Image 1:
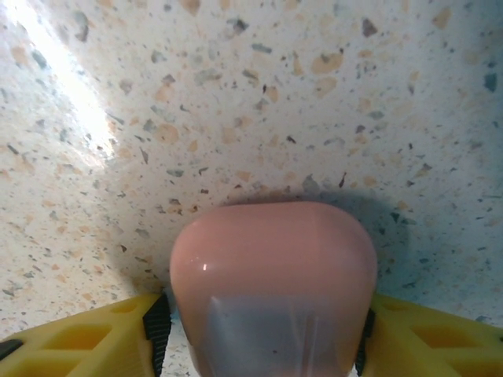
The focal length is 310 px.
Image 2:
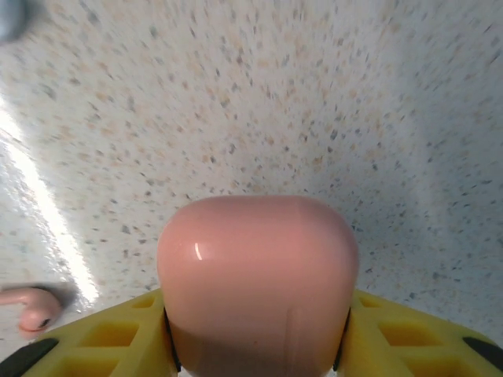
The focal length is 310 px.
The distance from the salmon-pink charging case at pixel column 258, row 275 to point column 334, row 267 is 1.5 cm.
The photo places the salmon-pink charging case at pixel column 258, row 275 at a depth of 6.0 cm.
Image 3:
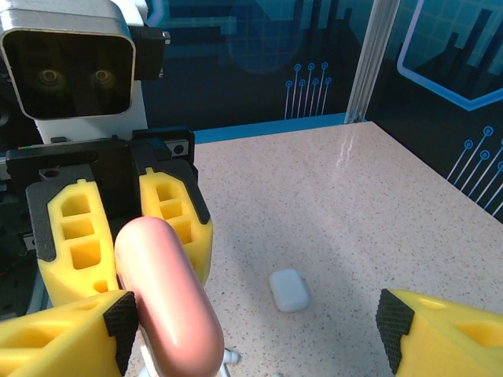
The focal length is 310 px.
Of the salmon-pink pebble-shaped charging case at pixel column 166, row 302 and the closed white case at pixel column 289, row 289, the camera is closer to the salmon-pink pebble-shaped charging case.
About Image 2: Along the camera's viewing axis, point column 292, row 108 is 15.1 cm out.
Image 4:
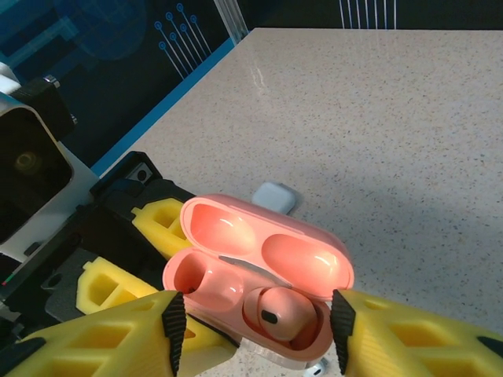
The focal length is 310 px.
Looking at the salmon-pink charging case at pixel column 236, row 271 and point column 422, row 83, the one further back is point column 422, row 83.
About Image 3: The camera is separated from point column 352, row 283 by 43.8 cm.
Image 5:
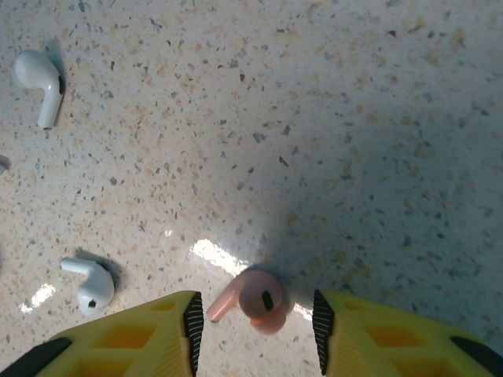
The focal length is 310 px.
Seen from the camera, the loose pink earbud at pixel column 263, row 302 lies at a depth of 9.8 cm.
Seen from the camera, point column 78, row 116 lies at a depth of 13.7 cm.
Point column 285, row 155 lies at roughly 10.3 cm from the camera.
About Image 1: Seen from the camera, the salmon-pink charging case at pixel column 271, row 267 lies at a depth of 6.1 cm.
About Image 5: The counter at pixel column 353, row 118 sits 9.3 cm from the camera.
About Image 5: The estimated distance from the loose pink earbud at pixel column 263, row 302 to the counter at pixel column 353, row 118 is 6.4 cm.
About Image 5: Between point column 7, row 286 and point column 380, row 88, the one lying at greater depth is point column 7, row 286.
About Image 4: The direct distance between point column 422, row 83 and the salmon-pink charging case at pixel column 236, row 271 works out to 49.0 cm.
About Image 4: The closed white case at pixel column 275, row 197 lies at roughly 41.7 cm from the camera.
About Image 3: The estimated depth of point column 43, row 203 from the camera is 12.2 cm.
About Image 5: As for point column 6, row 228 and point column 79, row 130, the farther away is point column 6, row 228.
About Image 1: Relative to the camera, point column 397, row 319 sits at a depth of 6.9 cm.
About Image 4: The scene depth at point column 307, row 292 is 9.6 cm.
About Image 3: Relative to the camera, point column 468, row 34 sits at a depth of 55.8 cm.
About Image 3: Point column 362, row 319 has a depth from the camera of 39.7 cm.
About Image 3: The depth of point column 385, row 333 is 8.8 cm.
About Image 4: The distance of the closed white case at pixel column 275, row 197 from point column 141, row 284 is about 31.1 cm.
